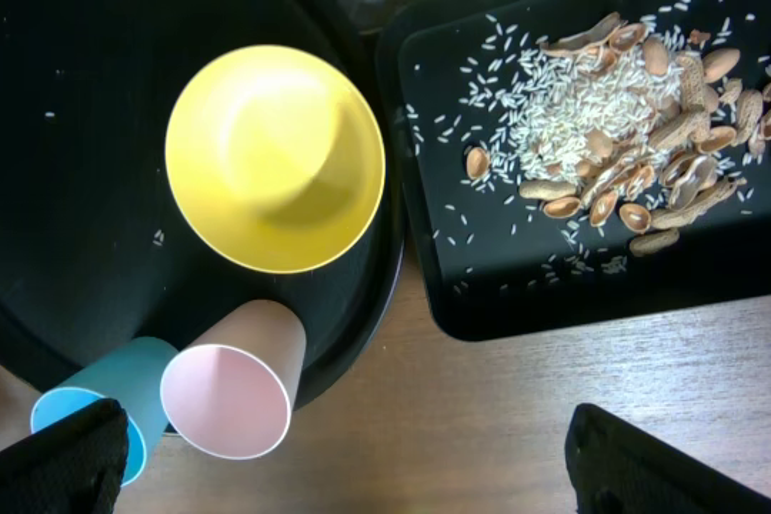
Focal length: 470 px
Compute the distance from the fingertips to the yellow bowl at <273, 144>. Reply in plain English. Measured at the fingertips, my distance to the yellow bowl is 0.221 metres.
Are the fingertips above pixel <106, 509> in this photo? Yes.
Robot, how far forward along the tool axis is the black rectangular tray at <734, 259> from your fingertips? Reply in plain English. To be level with the black rectangular tray at <734, 259>, the gripper must still advance 0.176 metres.
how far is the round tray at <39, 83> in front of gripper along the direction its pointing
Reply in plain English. Projected onto the approach axis, the distance from the fingertips to the round tray at <39, 83> comes to 0.244 metres.
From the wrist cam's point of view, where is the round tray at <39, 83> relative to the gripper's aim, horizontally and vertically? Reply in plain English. For a straight-on approach to the round tray at <39, 83>, shift the end effector 0.200 metres left and 0.049 metres up.
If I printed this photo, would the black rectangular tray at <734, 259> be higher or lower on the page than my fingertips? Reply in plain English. In the photo, the black rectangular tray at <734, 259> appears higher than the fingertips.
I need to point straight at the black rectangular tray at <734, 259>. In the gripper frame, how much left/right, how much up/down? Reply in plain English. To line the gripper up with the black rectangular tray at <734, 259> in its own frame, it should move 0.230 metres right and 0.043 metres down.
